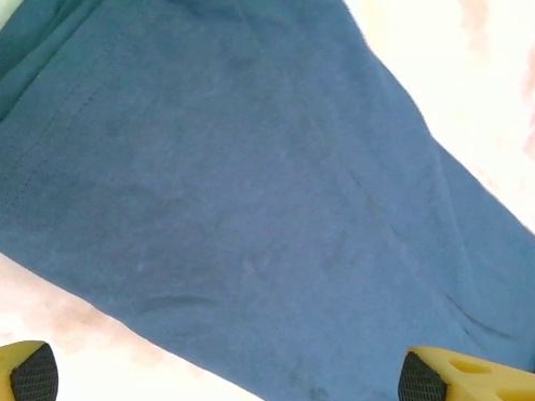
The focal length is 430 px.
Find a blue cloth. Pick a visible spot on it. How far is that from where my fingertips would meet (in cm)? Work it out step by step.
Where the fingertips would meet: at (227, 365), depth ~ 9.4 cm
Blue cloth: at (182, 136), depth ~ 18.1 cm
Forward = object depth - fingertip depth = 18.1 - 9.4 = 8.7 cm
Right of the fingertips ~ -1.9 cm
Down from the fingertips ~ -6.5 cm
Straight-line distance = sqrt(forward**2 + right**2 + down**2) = sqrt(8.7**2 + (-1.9)**2 + (-6.5)**2) = 11.0 cm
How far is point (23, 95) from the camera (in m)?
0.14
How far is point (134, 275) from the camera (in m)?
0.18
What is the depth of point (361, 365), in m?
0.26
